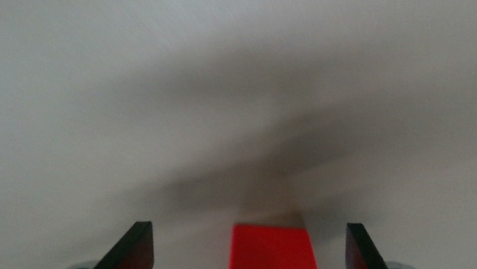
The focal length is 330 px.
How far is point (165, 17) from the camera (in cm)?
17.2
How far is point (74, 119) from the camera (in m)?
0.182
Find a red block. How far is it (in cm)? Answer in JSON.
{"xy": [273, 268], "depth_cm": 16.6}
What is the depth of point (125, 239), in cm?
13.0
